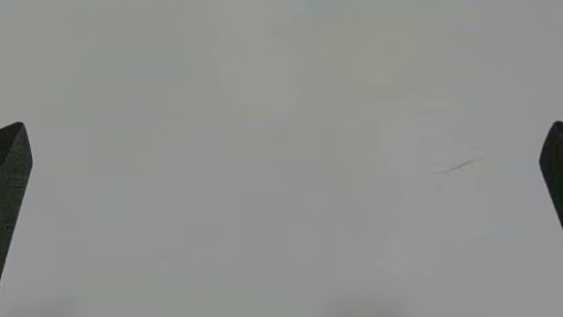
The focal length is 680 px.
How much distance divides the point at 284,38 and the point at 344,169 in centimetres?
10.6

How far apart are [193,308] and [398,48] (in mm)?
194

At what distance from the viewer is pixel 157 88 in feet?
1.108

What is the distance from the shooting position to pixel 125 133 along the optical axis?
1.021ft

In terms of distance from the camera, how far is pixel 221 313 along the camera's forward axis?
239mm

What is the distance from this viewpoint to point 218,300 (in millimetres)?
243

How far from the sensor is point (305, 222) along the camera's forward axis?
27.2cm

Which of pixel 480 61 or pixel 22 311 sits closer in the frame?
pixel 22 311

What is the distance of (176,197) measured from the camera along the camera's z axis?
28.0cm

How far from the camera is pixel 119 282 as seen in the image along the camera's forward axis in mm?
248

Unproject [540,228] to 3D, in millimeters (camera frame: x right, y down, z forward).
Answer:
(101, 28, 273)

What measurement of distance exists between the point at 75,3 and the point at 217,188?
18.5 centimetres

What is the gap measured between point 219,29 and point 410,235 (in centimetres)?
17.3

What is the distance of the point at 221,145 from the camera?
0.306 metres

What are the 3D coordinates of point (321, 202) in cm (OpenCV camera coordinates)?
(1.6, 1.8, 28.0)

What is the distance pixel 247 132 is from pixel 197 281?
0.087 meters

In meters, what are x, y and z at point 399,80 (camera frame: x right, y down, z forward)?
(0.058, -0.039, 0.345)

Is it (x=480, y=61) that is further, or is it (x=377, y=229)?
(x=480, y=61)

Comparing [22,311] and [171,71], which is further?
[171,71]

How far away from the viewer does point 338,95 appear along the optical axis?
1.100 ft

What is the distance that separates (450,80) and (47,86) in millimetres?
204
